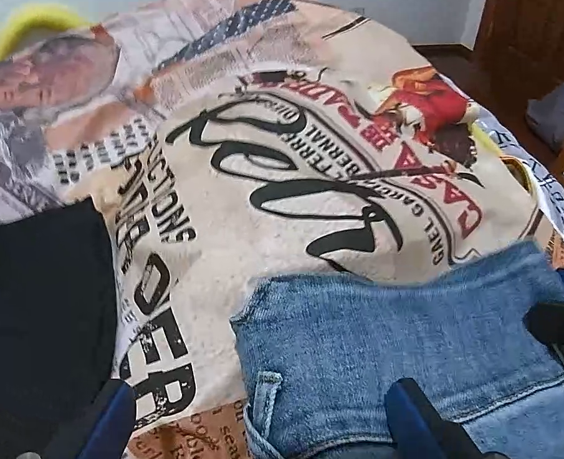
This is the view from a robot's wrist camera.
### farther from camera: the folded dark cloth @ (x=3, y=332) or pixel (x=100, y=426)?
folded dark cloth @ (x=3, y=332)

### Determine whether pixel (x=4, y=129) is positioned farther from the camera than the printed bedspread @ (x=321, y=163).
yes

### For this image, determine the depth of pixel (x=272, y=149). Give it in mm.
280

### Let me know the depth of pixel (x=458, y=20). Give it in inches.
73.4

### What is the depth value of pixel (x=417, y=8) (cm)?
168.2

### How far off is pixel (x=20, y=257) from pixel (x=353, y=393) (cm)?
33.2

